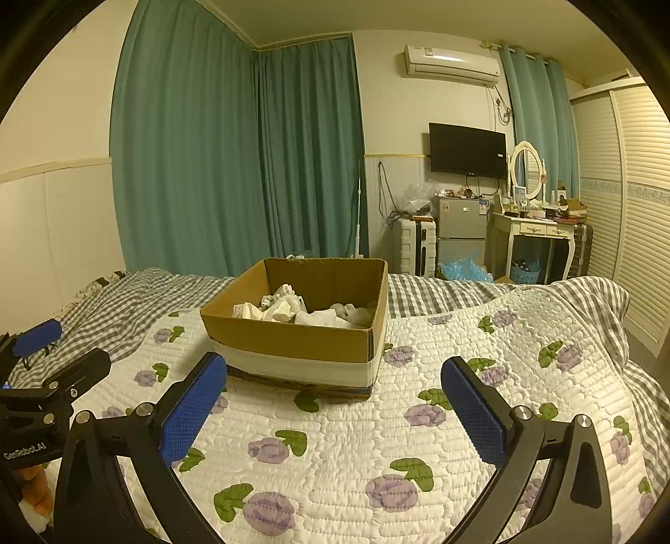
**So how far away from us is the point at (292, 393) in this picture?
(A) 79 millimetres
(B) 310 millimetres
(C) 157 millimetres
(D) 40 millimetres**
B

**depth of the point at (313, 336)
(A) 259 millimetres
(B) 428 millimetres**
A

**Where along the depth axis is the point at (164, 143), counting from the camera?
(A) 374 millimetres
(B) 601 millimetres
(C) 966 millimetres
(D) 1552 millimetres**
C

